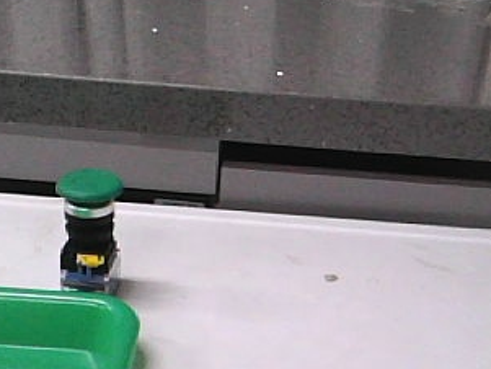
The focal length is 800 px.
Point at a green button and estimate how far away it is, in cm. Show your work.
Location: (82, 186)
Edges: (56, 186), (123, 186)
Apparent span = 123 − 56 = 67 px
Actual span ≈ 3.8 cm
Distance = focal length × actual span / apparent span = 800 × 3.8 / 67 = 45.4 cm
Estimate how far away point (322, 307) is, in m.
0.494
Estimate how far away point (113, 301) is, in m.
0.439
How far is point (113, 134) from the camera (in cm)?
59.5
